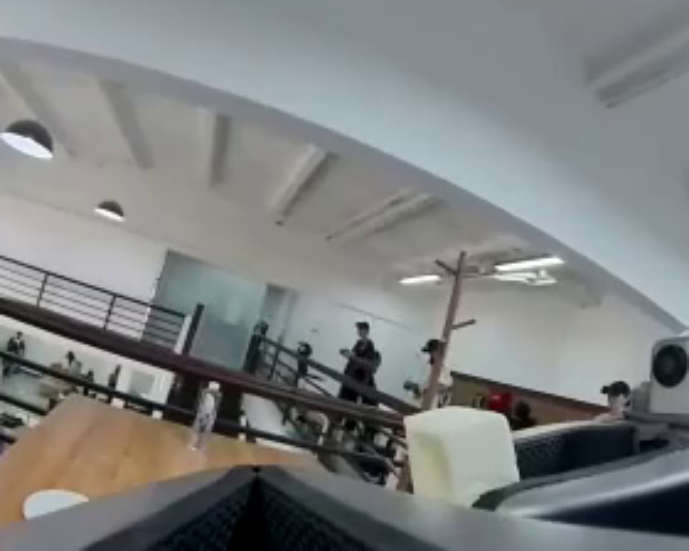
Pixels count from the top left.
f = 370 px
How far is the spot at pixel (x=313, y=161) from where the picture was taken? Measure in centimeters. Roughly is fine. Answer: I'd estimate 490 cm.
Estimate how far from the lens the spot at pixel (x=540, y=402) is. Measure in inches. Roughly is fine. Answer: Roughly 206 in.
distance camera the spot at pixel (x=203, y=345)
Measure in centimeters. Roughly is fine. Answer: Roughly 696 cm.
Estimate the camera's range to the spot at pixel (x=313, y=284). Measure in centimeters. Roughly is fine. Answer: It's about 731 cm away.
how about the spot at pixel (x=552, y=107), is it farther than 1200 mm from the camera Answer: Yes.
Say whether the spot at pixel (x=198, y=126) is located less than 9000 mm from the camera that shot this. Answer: Yes.
